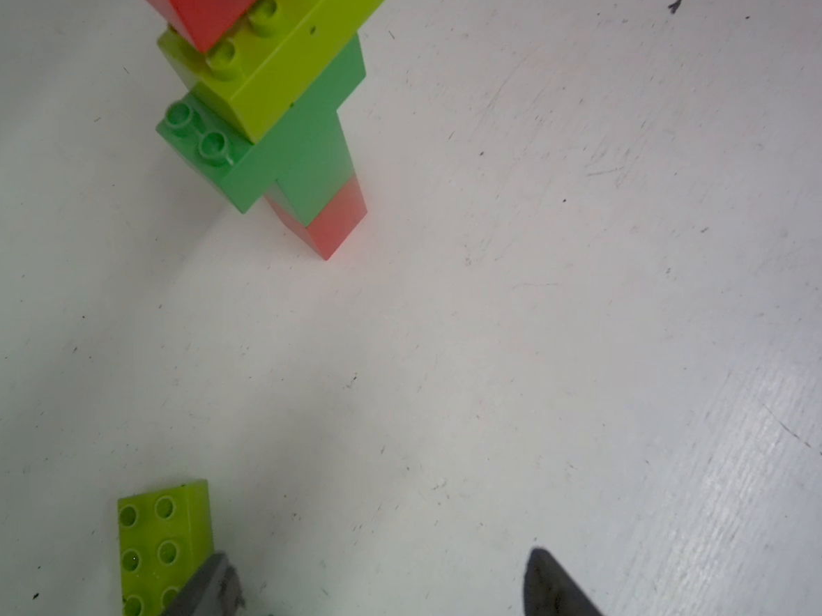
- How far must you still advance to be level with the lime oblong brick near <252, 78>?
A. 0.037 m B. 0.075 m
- B.
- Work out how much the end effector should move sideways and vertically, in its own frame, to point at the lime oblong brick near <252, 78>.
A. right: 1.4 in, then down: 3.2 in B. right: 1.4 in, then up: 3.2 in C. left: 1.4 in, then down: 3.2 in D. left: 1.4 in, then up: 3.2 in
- D.
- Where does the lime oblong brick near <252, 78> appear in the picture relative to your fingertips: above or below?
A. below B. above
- B.
